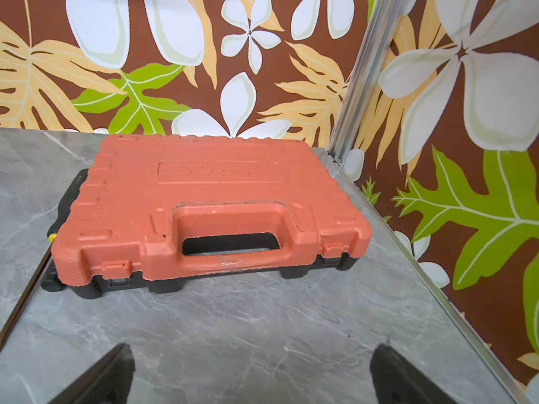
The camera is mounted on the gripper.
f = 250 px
Operator: longest dimension the orange tool case at (204, 211)
Robot: 25.8 centimeters
Operator: Compute the norm of the vector from the orange tool case at (204, 211) to the thin black screwdriver at (15, 310).
Robot: 15.8 centimeters
Operator: what is distance of the thin black screwdriver at (15, 310) to the camera
Robot: 18.6 centimeters
Operator: Range to the orange tool case at (204, 211)?
Robot: 21.7 centimeters
